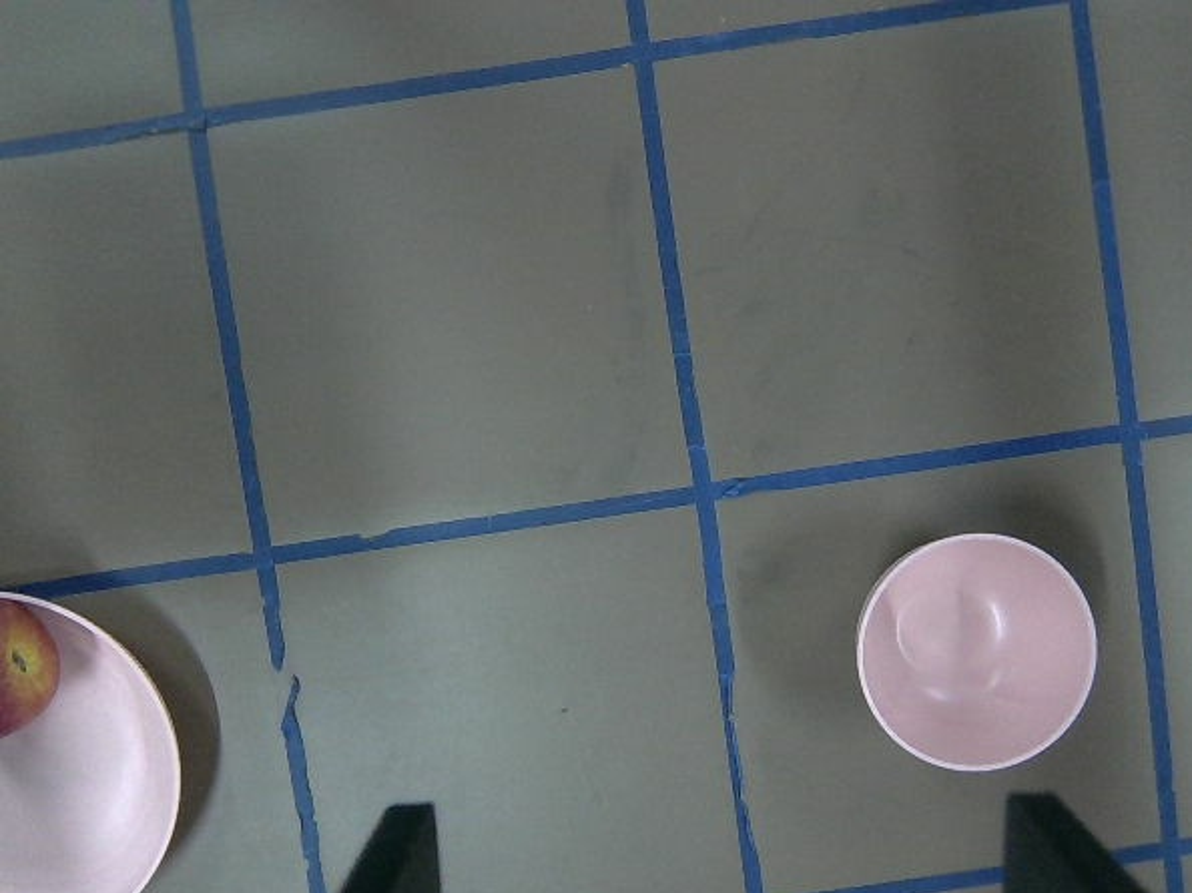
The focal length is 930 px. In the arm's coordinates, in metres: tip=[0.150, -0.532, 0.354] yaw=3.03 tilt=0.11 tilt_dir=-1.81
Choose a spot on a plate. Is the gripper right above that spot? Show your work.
Plate: at (978, 633)
Where the gripper would land: (667, 591)
Offset right in the image ≈ 0.171 m
Offset up in the image ≈ -0.028 m
Image right, in the arm's axes = (cos(yaw), sin(yaw)) = (cos(3.03), sin(3.03)) = (-0.994, 0.111)
Image up, in the arm's axes = (-sin(yaw), cos(yaw)) = (-0.111, -0.994)
Move = offset right * image right + offset up * image up = 0.171 * (-0.994, 0.111) + (-0.028) * (-0.111, -0.994) = (-0.167, 0.047) m
Target = tip + move = (0.150, -0.532) + (-0.167, 0.047) = (-0.017, -0.485) m
Length of the move = sqrt((-0.167)^2 + 0.047^2) = 0.173 m
Lined up (within 0.02 m)? 0.173 >= 0.02, so no
